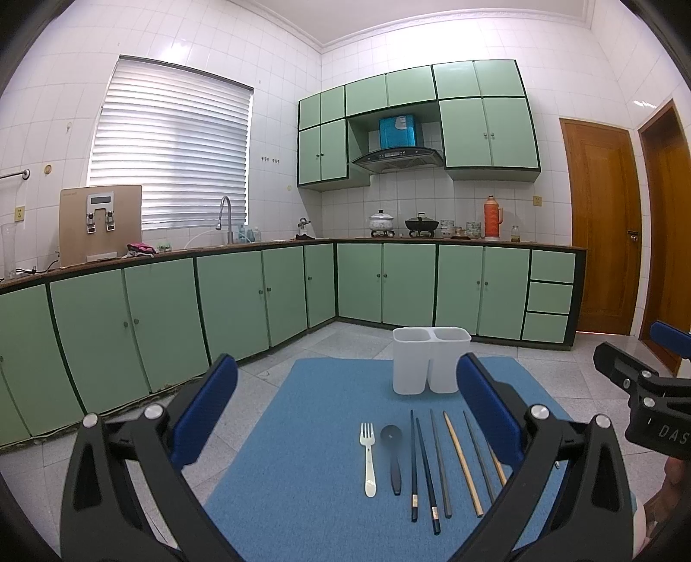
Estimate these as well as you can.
please estimate depth for the blue mat at pixel column 302, row 432 37.7 cm.
What's the range from the camera to point column 149, row 258? 102.4 cm.
Which one is closer up, point column 442, row 162 or point column 395, row 217? Point column 442, row 162.
Is it point column 346, row 364 or point column 141, row 170 that's closer to the camera? Point column 346, row 364.
Camera-to-point column 269, row 200 range? 234.6 cm.
